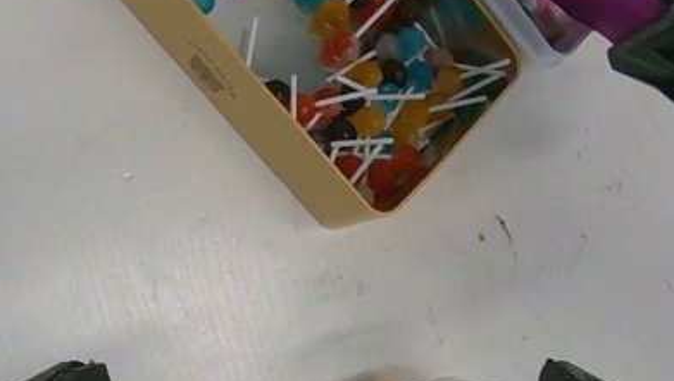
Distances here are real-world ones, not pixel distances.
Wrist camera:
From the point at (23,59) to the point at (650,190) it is 35 centimetres.
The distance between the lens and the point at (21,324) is 30 centimetres.
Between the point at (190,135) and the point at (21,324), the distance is 11 centimetres.
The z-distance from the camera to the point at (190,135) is 34 centimetres.
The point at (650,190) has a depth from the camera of 46 centimetres.
